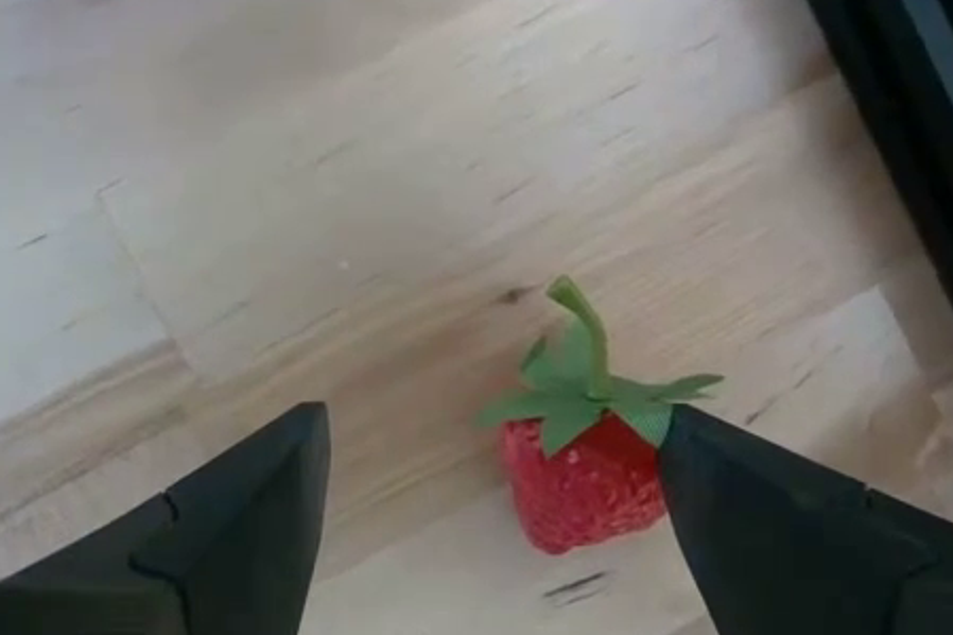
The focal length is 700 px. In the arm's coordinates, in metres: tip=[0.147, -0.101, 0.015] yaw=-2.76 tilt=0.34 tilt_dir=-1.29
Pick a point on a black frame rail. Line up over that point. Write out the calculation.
Black frame rail: at (928, 41)
Spot straight below the gripper: (495, 407)
Error right in the image ~ 0.078 m
Error up in the image ~ 0.068 m
Image right, in the arm's axes = (cos(yaw), sin(yaw)) = (cos(-2.76), sin(-2.76)) = (-0.928, -0.372)
Image up, in the arm's axes = (-sin(yaw), cos(yaw)) = (0.372, -0.928)
Move = error right * image right + error up * image up = 0.078 * (-0.928, -0.372) + 0.068 * (0.372, -0.928) = (-0.047, -0.092) m
Goal = tip + move = (0.147, -0.101) + (-0.047, -0.092) = (0.100, -0.193) m
Distance to move = sqrt((-0.047)**2 + (-0.092)**2) = 0.103 m
Lined up before the move (within 0.02 m)? 0.103 >= 0.02, so no
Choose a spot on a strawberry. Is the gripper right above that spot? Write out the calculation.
Strawberry: at (584, 423)
Spot straight below the gripper: (495, 407)
Error right in the image ~ 0.015 m
Error up in the image ~ -0.002 m
Image right, in the arm's axes = (cos(yaw), sin(yaw)) = (cos(-2.76), sin(-2.76)) = (-0.928, -0.372)
Image up, in the arm's axes = (-sin(yaw), cos(yaw)) = (0.372, -0.928)
Move = error right * image right + error up * image up = 0.015 * (-0.928, -0.372) + (-0.002) * (0.372, -0.928) = (-0.015, -0.004) m
Goal = tip + move = (0.147, -0.101) + (-0.015, -0.004) = (0.132, -0.105) m
Distance to move = sqrt((-0.015)**2 + (-0.004)**2) = 0.016 m
Lined up (within 0.02 m)? 0.016 < 0.02, so yes
